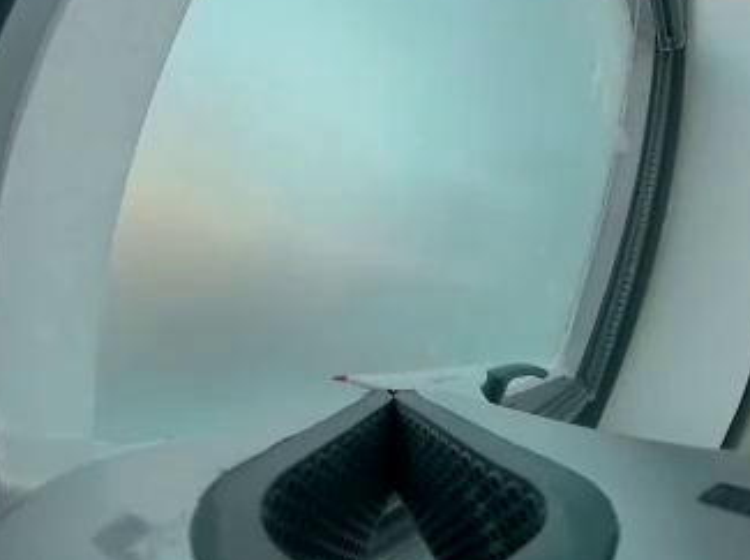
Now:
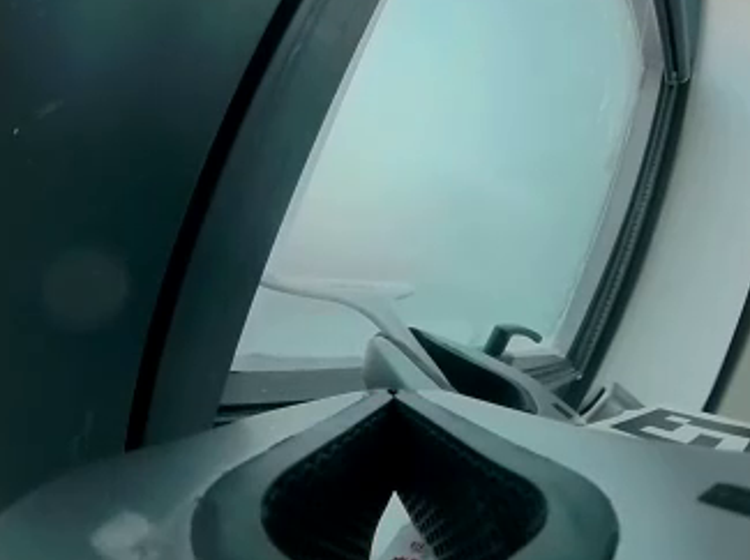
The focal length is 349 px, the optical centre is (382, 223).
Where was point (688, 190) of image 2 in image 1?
[697, 168]
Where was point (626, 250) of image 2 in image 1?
[635, 245]
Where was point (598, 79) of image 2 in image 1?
[588, 44]
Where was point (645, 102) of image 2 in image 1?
[639, 71]
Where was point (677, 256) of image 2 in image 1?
[692, 246]
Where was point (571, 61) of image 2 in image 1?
[554, 17]
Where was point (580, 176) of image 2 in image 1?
[577, 163]
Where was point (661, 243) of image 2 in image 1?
[672, 232]
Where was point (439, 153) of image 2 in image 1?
[370, 146]
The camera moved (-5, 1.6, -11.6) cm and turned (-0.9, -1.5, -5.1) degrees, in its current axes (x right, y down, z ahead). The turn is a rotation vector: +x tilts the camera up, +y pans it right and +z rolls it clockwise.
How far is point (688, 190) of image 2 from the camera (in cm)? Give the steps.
Match in image 1: (697, 168)
Lens distortion: too large to triangulate
Depth by eye ≈ 67.8 cm
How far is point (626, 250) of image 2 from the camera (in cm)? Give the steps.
Match in image 1: (635, 245)
Lens distortion: too large to triangulate
Depth by eye ≈ 68.5 cm
